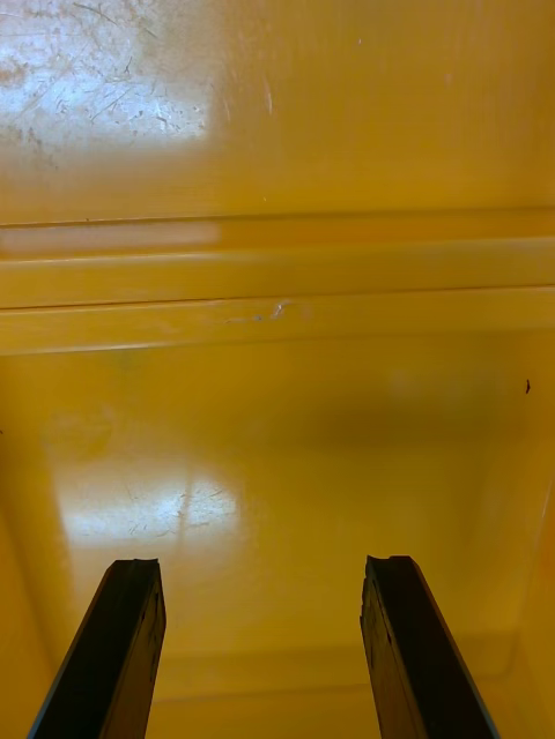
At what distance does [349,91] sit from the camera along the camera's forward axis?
17.9cm

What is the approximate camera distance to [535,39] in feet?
0.58

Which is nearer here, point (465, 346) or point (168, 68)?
point (168, 68)

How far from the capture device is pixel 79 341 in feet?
0.48

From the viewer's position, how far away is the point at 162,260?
0.14m

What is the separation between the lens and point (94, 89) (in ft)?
0.57

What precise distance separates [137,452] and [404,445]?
0.14 m

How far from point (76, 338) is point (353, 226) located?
11.5 centimetres

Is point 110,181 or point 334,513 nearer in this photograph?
point 110,181

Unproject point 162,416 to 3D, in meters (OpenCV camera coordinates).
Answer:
(-0.052, 0.029, 0.226)

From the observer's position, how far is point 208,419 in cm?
22.8

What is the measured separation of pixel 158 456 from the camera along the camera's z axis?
0.23 meters

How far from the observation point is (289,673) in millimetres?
298

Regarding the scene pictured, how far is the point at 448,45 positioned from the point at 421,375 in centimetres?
14.0

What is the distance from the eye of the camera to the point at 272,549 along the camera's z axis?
0.26 meters

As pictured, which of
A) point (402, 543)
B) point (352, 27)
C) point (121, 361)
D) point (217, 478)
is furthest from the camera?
point (402, 543)

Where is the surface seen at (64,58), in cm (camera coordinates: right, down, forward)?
(-7.7, -11.4, 17.1)

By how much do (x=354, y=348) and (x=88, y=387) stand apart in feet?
0.42

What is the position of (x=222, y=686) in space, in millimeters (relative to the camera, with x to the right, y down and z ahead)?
(-29, 218, 298)

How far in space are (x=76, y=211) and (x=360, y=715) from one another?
1.143 feet

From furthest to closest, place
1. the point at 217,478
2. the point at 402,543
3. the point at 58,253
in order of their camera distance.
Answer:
1. the point at 402,543
2. the point at 217,478
3. the point at 58,253

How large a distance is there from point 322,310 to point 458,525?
0.18 metres
